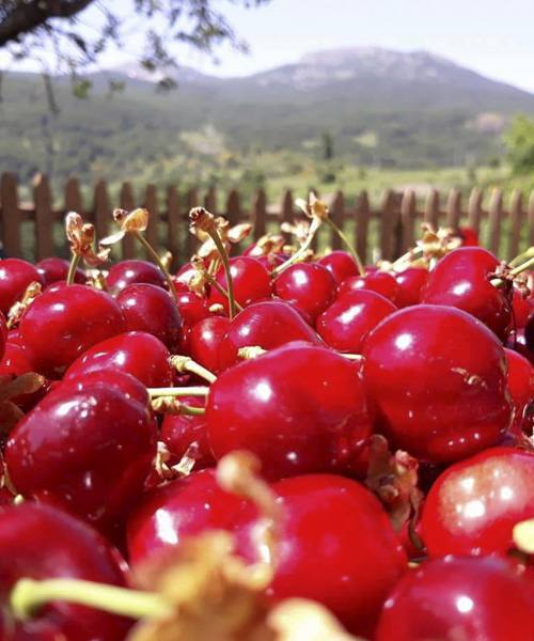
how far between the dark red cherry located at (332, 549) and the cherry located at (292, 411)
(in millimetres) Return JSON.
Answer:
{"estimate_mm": 26}
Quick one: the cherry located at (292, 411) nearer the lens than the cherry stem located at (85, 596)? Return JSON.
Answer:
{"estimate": false}
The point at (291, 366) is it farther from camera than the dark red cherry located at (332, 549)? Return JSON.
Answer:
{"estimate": true}
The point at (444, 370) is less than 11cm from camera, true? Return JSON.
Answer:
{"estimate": false}
